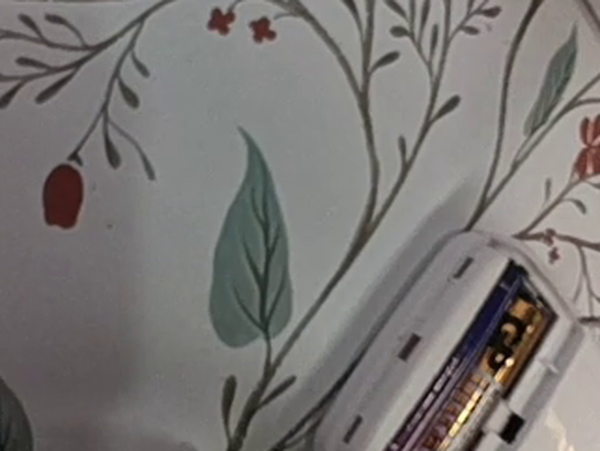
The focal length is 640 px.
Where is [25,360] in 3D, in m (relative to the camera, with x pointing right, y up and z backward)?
(-0.037, -0.019, -0.080)

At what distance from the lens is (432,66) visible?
0.11 metres

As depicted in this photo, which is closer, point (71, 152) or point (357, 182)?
point (71, 152)

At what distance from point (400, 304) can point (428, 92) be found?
37mm

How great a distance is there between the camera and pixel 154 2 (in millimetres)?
79

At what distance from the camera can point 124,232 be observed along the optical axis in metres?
0.08

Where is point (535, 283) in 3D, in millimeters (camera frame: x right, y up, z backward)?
(43, -11, -111)

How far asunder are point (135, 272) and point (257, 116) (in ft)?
0.09

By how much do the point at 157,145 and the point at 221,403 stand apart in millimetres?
41

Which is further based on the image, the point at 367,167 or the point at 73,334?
the point at 367,167

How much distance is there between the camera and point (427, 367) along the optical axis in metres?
0.10

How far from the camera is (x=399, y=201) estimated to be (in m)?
0.11

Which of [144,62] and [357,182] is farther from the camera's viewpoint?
[357,182]

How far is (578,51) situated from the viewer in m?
0.13

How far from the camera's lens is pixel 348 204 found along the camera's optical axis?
102mm

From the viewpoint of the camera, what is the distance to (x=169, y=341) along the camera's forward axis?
0.297 feet

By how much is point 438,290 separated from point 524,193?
0.111 feet

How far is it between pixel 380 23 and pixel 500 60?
1.18 inches

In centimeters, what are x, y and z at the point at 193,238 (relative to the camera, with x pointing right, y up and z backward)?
(-1.5, -0.2, -8.9)

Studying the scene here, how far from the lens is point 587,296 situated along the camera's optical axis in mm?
146

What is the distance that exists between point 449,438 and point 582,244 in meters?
0.06
